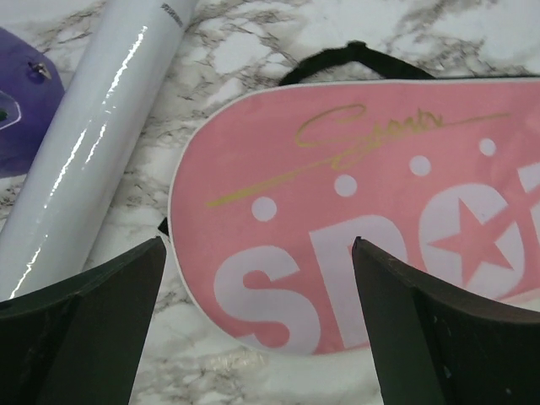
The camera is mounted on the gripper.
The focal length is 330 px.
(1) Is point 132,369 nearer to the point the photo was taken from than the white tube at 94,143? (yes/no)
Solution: yes
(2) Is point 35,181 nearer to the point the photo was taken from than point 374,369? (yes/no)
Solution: yes
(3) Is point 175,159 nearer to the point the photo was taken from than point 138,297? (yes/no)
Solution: no
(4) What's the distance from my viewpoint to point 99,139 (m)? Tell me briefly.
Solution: The camera sees point 99,139 at a depth of 0.27 m.
